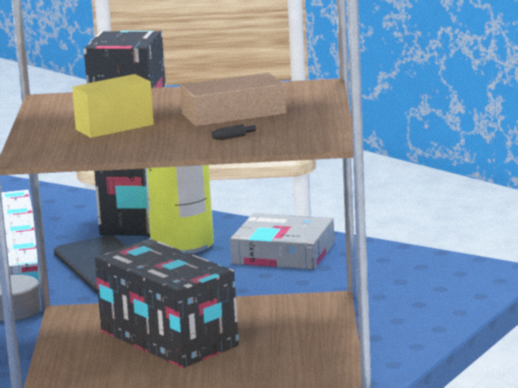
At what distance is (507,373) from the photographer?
3419mm

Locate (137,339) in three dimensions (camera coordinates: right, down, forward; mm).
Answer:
(-111, 133, 1639)

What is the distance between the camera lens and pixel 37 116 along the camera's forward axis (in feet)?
5.270

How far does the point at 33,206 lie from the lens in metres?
1.711

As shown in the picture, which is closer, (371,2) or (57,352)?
(57,352)

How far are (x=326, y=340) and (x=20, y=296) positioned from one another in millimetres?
305

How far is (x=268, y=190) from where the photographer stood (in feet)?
14.759

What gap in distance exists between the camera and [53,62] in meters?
5.683

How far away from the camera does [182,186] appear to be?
1.841 meters

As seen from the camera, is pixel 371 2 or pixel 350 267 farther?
pixel 371 2

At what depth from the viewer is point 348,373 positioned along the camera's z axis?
156.7cm

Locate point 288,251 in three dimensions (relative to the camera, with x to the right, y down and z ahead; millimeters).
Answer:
(30, 59, 1819)

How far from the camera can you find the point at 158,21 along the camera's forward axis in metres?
3.558

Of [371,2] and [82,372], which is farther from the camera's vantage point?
[371,2]

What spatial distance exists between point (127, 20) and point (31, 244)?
68.80 inches

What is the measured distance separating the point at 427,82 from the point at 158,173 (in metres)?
2.753

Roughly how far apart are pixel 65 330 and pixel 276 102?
311 mm
